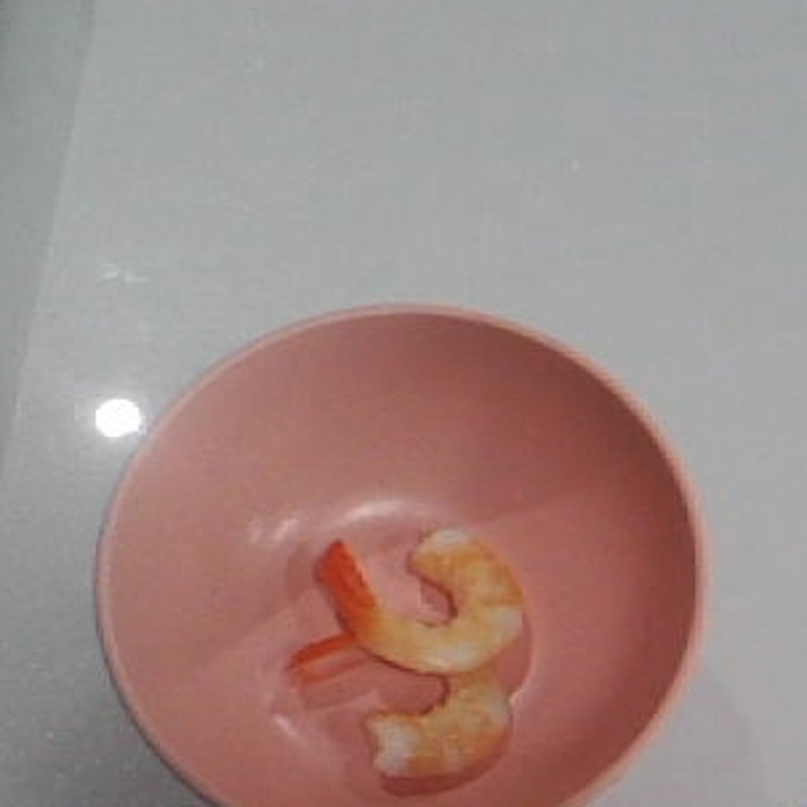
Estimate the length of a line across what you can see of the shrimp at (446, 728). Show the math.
True size ≈ 3.7 cm
Opposite edges: (373, 764), (507, 699)
Size in pixels = √((507 − 373)² + (764 − 699)²) = 149 px
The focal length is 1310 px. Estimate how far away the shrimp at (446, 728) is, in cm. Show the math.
Distance = focal length × true size / size in pixels = 1310 × 3.7 / 149 = 32.5 cm
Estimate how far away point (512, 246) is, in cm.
40.2
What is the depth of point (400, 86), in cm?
42.8
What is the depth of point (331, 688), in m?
0.33
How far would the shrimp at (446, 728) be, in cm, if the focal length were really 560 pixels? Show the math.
Distance = focal length × true size / size in pixels = 560 × 3.7 / 149 = 13.9 cm
